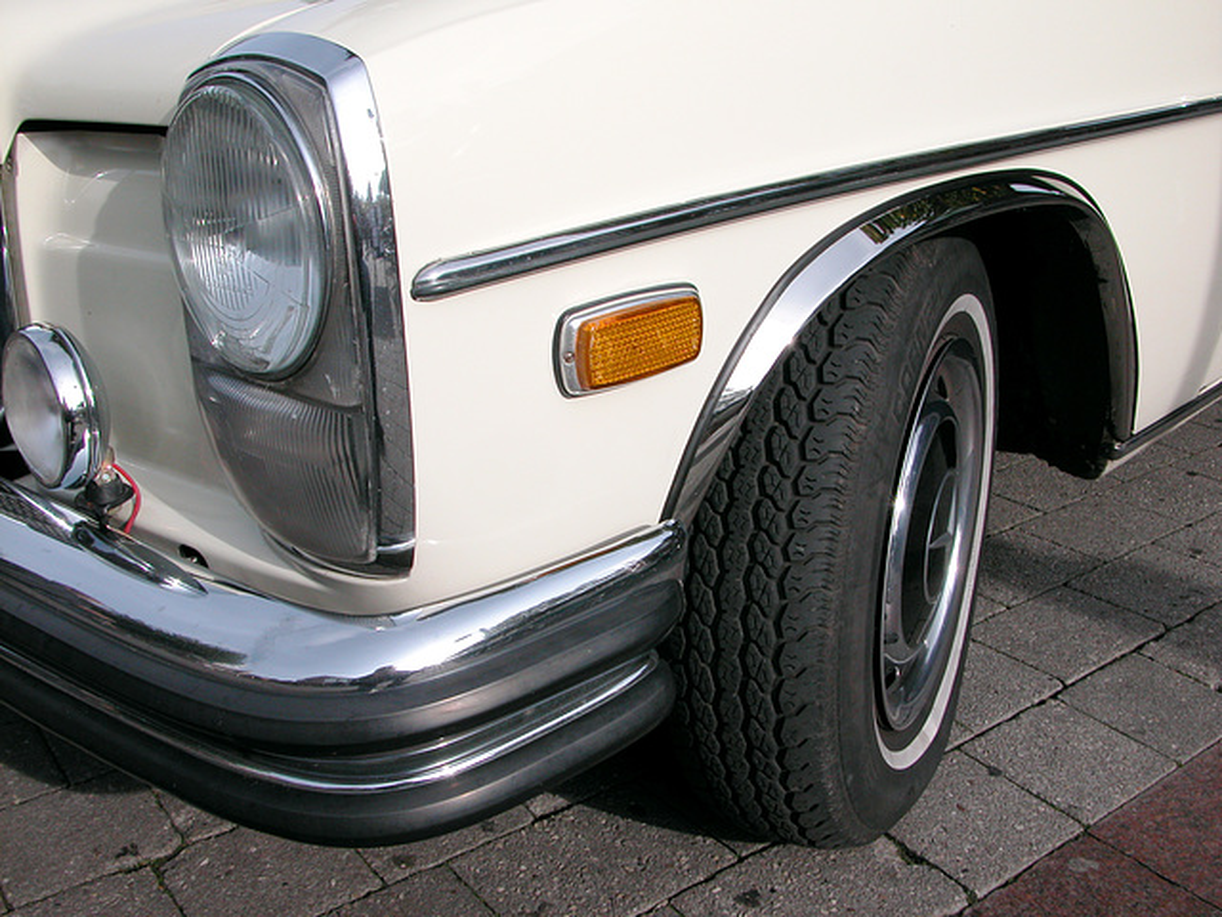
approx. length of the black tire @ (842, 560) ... 53 cm
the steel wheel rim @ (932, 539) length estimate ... 40 cm
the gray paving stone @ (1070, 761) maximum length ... 20 cm
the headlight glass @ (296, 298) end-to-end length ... 39 cm
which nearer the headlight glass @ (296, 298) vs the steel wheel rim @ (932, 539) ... the headlight glass
